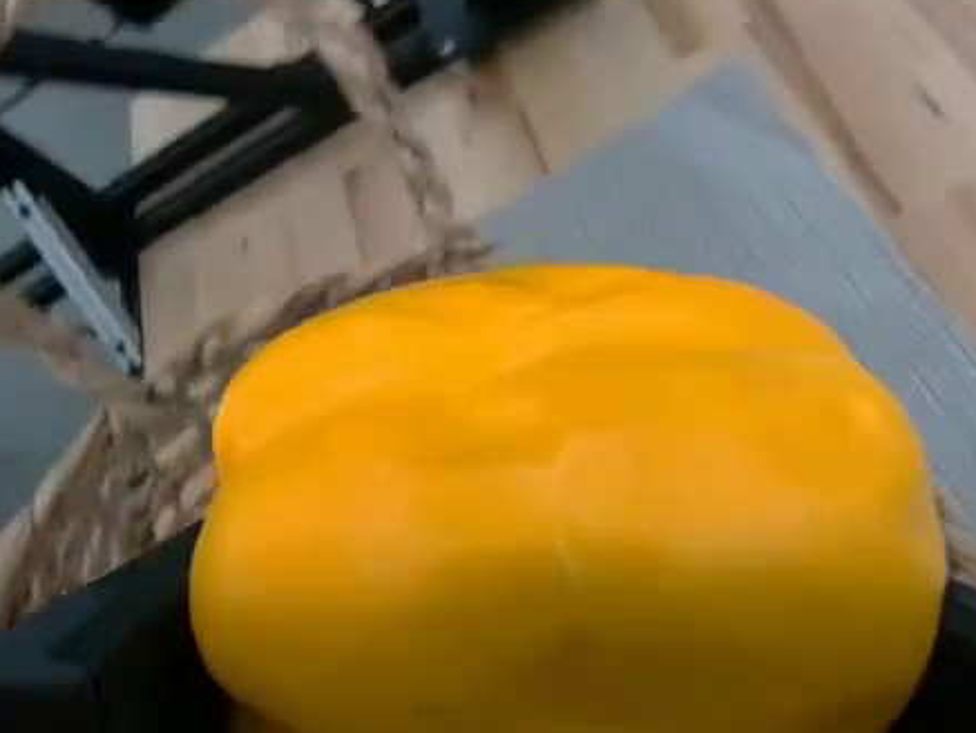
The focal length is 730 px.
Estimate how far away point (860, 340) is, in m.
0.33
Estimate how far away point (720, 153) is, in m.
0.40
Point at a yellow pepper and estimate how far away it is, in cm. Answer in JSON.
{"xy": [570, 566], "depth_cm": 5.7}
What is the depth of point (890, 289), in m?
0.34
